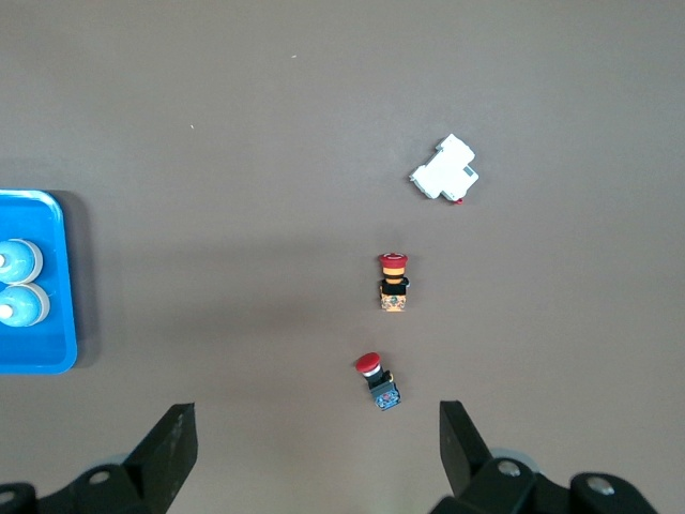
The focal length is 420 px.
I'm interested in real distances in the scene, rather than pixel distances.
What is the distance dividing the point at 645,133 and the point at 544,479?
0.613 metres

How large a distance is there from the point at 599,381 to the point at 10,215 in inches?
35.15

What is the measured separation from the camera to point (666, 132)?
1.815 feet

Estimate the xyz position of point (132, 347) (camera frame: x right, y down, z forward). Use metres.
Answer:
(-0.319, 0.133, 0.616)

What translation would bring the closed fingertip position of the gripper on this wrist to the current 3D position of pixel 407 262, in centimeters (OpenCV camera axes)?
(9.9, -5.4, 42.6)

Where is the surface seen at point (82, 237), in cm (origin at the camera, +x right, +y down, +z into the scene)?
(-37.7, -3.1, 59.0)

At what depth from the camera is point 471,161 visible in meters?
0.564

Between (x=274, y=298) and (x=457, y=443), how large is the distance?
0.496m

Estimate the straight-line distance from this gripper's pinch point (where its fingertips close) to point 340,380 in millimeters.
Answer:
473

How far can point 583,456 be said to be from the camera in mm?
634

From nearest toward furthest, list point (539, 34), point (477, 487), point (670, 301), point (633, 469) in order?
point (477, 487), point (539, 34), point (670, 301), point (633, 469)

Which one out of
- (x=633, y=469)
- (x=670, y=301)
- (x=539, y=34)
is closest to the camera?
(x=539, y=34)

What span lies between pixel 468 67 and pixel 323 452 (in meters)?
0.595

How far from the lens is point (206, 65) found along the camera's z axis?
551mm

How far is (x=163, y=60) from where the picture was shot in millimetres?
550

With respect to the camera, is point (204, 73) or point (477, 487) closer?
point (477, 487)

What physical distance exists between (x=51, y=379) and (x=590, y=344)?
31.96 inches

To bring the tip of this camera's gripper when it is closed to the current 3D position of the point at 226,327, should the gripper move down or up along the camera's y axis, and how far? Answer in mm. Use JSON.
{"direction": "down", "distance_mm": 41}

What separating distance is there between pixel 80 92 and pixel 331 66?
34.3cm

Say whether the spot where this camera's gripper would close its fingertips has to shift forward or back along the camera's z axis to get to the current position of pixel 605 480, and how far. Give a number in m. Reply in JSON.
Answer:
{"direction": "back", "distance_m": 0.069}

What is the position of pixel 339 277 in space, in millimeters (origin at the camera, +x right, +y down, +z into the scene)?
(-8, 27, 594)

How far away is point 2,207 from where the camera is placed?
582 millimetres

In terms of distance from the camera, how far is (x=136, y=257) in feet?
1.948

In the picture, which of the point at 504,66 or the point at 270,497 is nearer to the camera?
the point at 504,66

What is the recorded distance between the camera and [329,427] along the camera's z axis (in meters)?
0.633

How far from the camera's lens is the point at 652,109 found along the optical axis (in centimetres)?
54.9

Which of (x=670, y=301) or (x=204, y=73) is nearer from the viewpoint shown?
(x=204, y=73)
